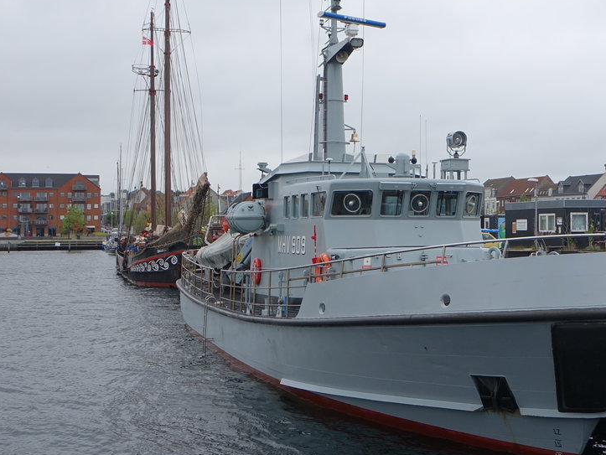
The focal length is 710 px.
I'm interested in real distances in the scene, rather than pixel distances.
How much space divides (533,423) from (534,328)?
1.37m

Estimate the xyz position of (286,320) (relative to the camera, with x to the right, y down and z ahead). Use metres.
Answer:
(-0.26, 1.53, 11.91)

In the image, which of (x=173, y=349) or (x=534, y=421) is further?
(x=173, y=349)

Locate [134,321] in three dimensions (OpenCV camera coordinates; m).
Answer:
(-5.73, 3.20, 25.43)

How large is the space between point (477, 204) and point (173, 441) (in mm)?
6483

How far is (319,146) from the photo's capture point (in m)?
15.4

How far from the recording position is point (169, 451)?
1070 cm

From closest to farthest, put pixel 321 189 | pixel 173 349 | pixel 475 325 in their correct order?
pixel 475 325 → pixel 321 189 → pixel 173 349

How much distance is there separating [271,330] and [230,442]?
2.36 meters

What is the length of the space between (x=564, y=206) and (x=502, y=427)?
31433mm

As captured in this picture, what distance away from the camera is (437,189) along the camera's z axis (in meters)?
12.3

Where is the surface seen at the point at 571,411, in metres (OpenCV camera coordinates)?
(3.21, 2.20, 8.37)

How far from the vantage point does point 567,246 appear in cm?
908

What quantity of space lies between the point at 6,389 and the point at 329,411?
721 cm

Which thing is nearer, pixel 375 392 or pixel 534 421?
pixel 534 421

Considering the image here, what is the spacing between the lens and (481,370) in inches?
349

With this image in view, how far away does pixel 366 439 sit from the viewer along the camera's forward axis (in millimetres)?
10446

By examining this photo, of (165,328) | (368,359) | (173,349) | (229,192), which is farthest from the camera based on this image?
(229,192)

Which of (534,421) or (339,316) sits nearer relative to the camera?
(534,421)

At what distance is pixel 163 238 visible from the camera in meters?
40.7

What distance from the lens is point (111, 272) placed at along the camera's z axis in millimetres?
55702

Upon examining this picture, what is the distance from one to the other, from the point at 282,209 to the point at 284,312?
2385mm

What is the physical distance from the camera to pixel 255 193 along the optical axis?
584 inches
